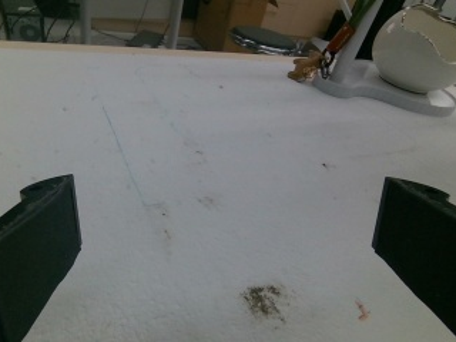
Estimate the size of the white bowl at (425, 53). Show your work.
Actual size ≈ 12.4 cm
Edges: (388, 22), (454, 83)
Apparent size = √((454 − 388)² + (83 − 22)²) = 90 px
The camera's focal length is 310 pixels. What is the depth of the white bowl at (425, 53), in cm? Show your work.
Distance from the camera = focal length × actual size / apparent size = 310 × 12.4 / 90 = 42.7 cm
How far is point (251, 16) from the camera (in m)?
2.150
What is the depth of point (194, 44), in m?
2.485
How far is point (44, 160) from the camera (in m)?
0.207
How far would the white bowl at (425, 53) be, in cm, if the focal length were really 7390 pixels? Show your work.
Distance from the camera = focal length × actual size / apparent size = 7390 × 12.4 / 90 = 1018.2 cm
